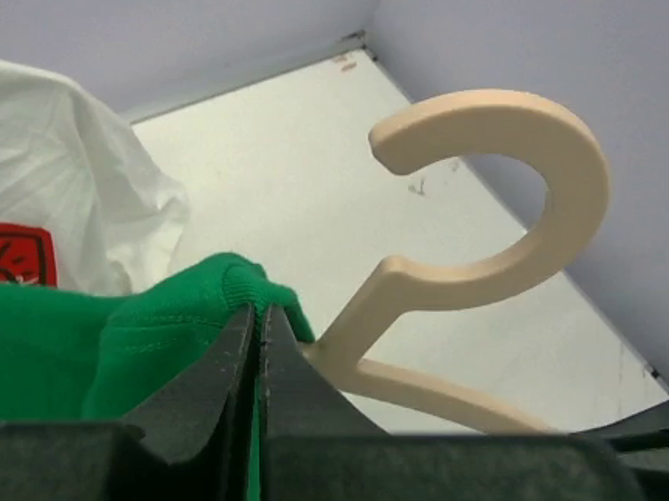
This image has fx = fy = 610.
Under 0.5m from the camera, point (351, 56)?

No.

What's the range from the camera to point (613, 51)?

Roughly 0.715m.

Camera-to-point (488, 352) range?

Roughly 0.745m.

